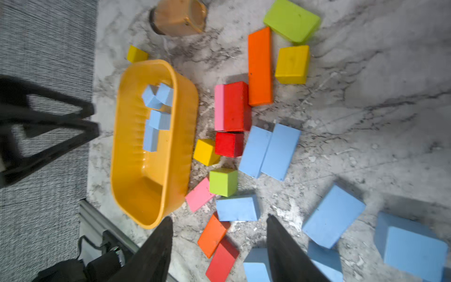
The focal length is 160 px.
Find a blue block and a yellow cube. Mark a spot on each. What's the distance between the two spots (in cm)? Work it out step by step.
Blue block: pixel (285, 135), depth ≈ 18.7 cm
Yellow cube: pixel (293, 60), depth ≈ 16.9 cm
Offset across the image ≈ 7.5 cm
Depth offset = 18.7 - 16.9 = 1.8 cm
Total distance = √(offset across the image² + depth offset²) = √(7.5² + 1.8²) = 7.7 cm
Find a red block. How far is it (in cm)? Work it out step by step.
Pixel: (226, 255)
Opposite edges: (213, 257), (232, 266)
Size in the image = √((232 - 213)² + (266 - 257)²) = 21 px
True size ≈ 3.1 cm
Depth = focal length × true size / size in the image = 160 × 3.1 / 21 = 23.6 cm
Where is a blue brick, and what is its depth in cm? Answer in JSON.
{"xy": [403, 255], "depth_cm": 12.5}
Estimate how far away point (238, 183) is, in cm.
23.5
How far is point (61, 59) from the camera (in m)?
0.531
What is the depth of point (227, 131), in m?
0.218
